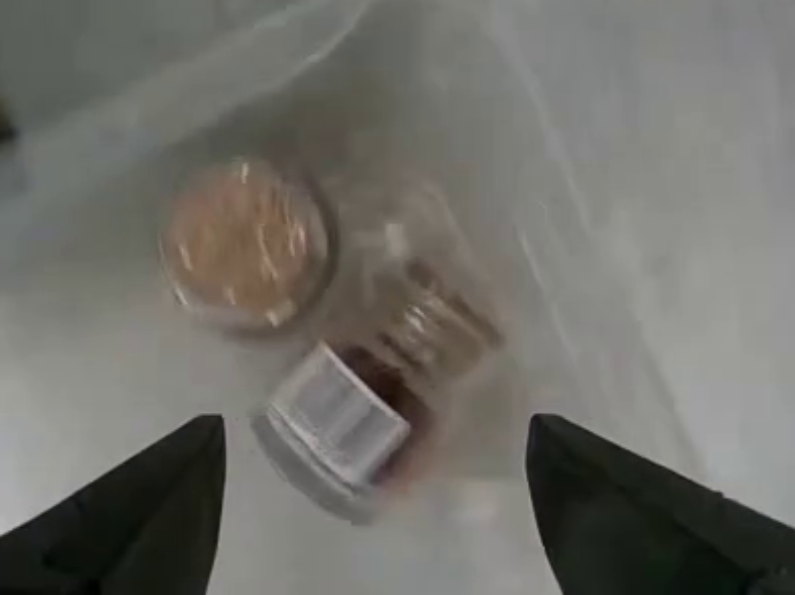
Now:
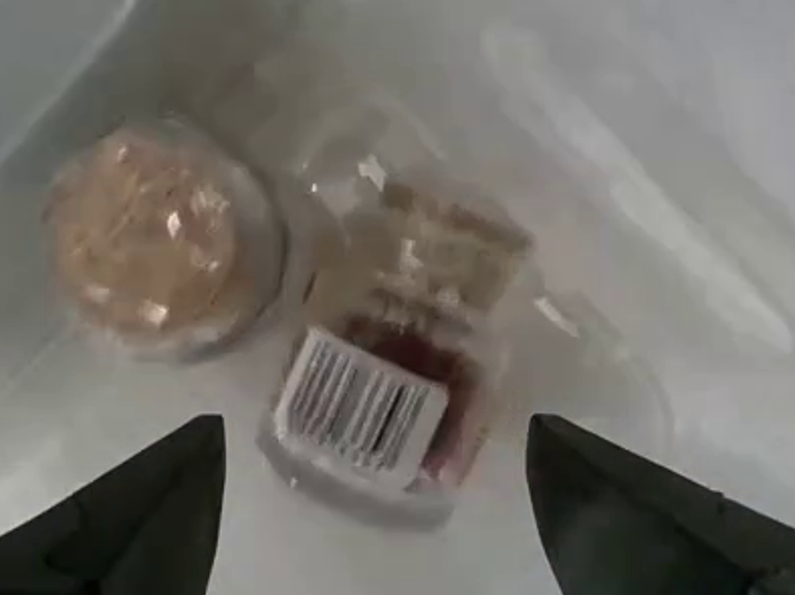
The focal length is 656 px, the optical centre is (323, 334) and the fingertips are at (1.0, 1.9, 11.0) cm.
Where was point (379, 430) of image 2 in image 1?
[348, 435]
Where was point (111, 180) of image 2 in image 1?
[230, 189]
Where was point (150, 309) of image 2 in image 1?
[226, 289]
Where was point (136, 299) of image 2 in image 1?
[217, 278]
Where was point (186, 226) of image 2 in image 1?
[268, 240]
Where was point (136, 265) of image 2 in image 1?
[224, 254]
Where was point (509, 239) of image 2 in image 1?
[488, 331]
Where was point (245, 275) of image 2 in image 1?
[300, 290]
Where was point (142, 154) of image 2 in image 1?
[260, 179]
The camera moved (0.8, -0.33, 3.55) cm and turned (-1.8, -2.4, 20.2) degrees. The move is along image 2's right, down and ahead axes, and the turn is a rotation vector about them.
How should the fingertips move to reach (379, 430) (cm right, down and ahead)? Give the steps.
Same point in image 1: (348, 435)
Lens distortion: small
Without the rotation = (348, 435) rotated by (1.8, 2.4, -20.2) degrees = (405, 395)
Shift in y = 395 - 430 = -35 px
Pixels from centre = 395 - 334 = 61 px
Depth = (focal length · move down - pixels from centre · move ahead) / shift = (656 · (-0.33) - 61 · 3.55) / (-35) = (-216.48 - 216.55) / (-35) = -433.03 / (-35) = 12.4 cm
Right of the camera = (x - centre x) · depth / focal length = (379 - 323) · 12.4 / 656 = 1.1 cm
Down from the camera = (y - centre y) · depth / focal length = (430 - 334) · 12.4 / 656 = 1.8 cm
From the fingertips = (right, down, depth) - fingertips = (1.1, 1.8, 12.4) - (1.0, 1.9, 11.0) = (0.1, -0.1, 1.4) cm
If I closed now, would that point be between the fingertips? maybe
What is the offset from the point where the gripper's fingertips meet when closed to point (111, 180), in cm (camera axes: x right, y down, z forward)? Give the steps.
Same point in image 1: (230, 189)
Lens distortion: small
Without the rotation = (230, 189) rotated by (1.8, 2.4, -20.2) degrees = (209, 205)
Shift in x = 209 - 111 = 98 px
Pixels from centre = 209 - 323 = -114 px
Depth = (focal length · move right - pixels from centre · move ahead) / shift = (656 · 0.8 - (-114) · 3.55) / 98 = (524.8 - (-404.7)) / 98 = 929.5 / 98 = 9.5 cm
Right of the camera = (x - centre x) · depth / focal length = (111 - 323) · 9.5 / 656 = -3.1 cm
Down from the camera = (y - centre y) · depth / focal length = (180 - 334) · 9.5 / 656 = -2.2 cm
From the fingertips = (right, down, depth) - fingertips = (-3.1, -2.2, 9.5) - (1.0, 1.9, 11.0) = (-4.1, -4.1, -1.5) cm
If I closed now, would that point be between the fingertips? no
